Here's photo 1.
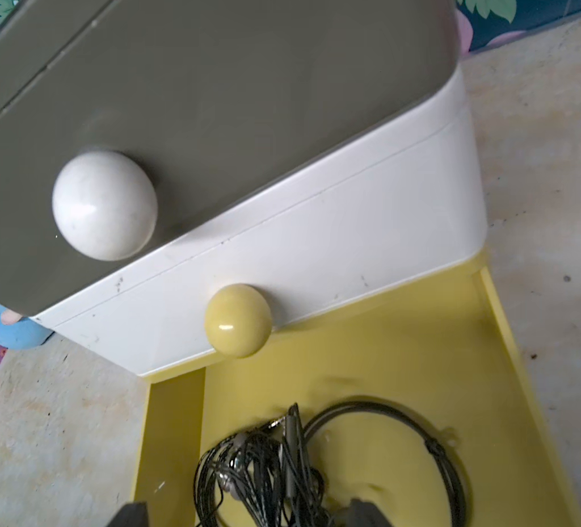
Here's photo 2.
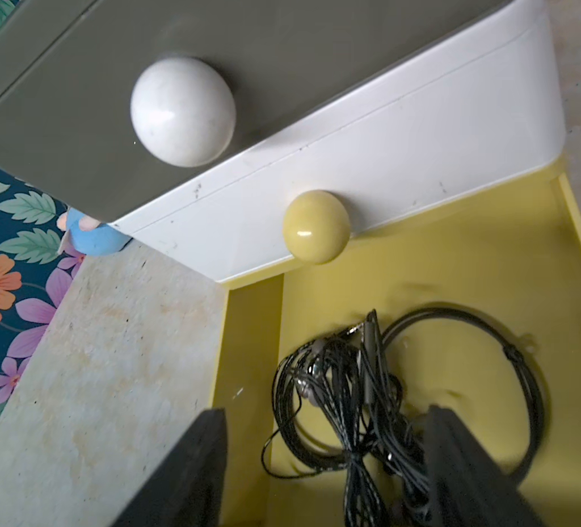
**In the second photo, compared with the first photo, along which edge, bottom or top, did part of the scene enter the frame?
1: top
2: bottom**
2: bottom

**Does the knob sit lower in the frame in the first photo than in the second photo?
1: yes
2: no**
1: yes

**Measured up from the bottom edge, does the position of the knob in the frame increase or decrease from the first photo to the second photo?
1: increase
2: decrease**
1: increase

